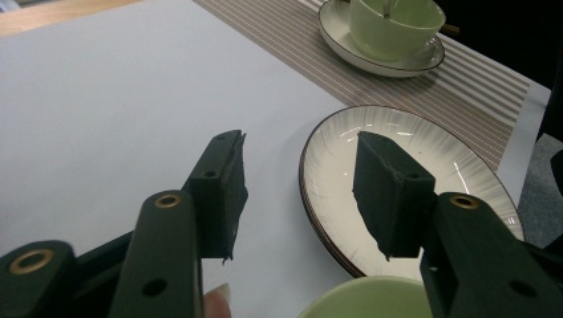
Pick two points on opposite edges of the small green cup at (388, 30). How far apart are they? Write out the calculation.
Physical size ≈ 10.2 cm
Endpoints: (351, 30), (438, 30)
Size in pixels = 438 - 351 = 87 px
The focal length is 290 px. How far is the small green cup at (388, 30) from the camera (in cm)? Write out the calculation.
Depth = focal length * physical size / size in pixels = 290 * 10.2 / 87 = 34.0 cm
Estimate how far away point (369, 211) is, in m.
0.094
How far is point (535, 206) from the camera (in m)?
1.208
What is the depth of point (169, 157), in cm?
24.6
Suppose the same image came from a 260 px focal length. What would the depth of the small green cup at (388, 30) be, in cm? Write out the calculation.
Depth = focal length * physical size / size in pixels = 260 * 10.2 / 87 = 30.5 cm
